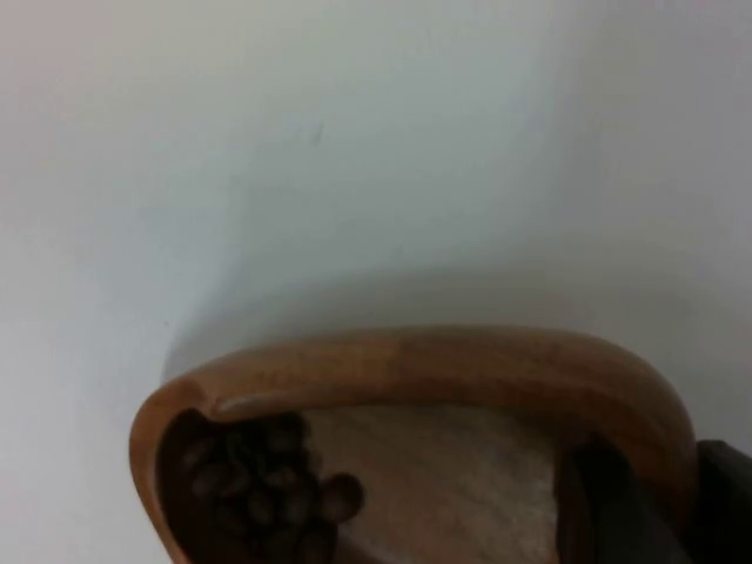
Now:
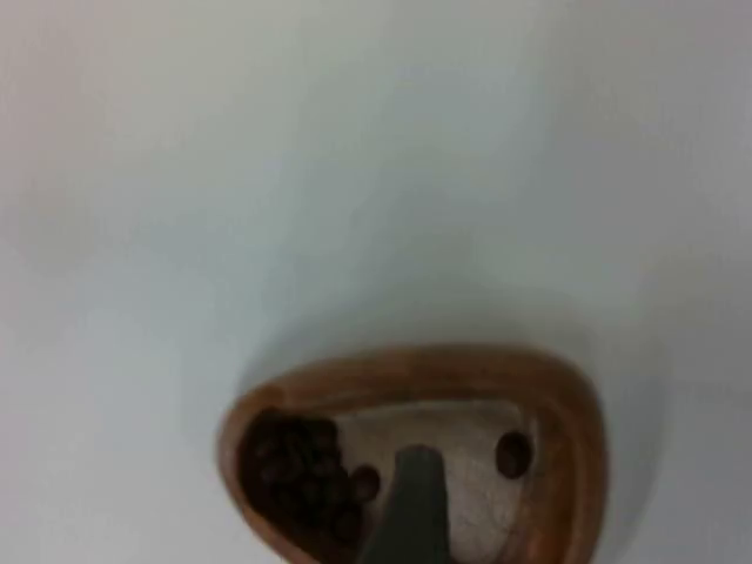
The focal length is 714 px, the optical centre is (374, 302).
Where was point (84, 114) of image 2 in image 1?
out of view
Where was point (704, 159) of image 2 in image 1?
out of view
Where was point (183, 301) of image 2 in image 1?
[45, 223]
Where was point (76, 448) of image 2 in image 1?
out of view
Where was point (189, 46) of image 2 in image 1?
out of view
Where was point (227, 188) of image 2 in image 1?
[100, 45]
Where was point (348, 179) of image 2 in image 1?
[287, 27]
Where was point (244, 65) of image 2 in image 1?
out of view
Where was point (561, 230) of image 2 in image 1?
[619, 107]
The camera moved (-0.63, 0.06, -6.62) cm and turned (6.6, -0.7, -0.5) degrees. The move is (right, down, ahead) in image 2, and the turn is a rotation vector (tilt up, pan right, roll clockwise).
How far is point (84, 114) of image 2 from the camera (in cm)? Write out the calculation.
In image 1: out of view, so can't triangulate
Depth by eye ≈ 20.6 cm
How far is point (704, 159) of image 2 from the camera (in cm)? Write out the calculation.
In image 1: out of view, so can't triangulate
Depth by eye ≈ 18.8 cm
